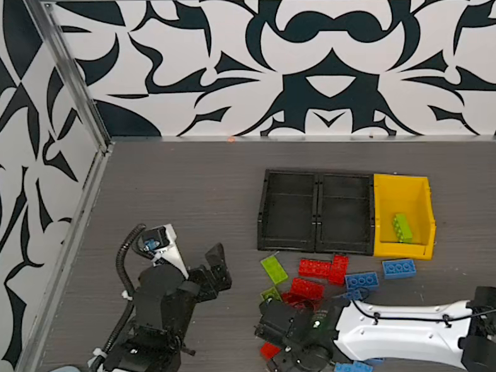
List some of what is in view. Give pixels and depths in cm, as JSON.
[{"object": "red lego brick", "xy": [313, 268], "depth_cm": 98.5}, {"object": "green flat lego plate", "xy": [271, 265], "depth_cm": 99.6}]
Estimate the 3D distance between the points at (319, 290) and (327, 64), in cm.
51.8
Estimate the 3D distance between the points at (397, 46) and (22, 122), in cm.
80.5
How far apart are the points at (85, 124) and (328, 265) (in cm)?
71.5
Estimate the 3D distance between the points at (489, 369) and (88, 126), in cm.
109.0
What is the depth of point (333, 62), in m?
1.115
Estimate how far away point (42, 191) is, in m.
1.014
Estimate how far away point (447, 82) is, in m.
1.171
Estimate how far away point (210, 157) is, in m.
1.248
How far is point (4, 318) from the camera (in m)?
0.907
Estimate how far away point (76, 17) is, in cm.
102.1
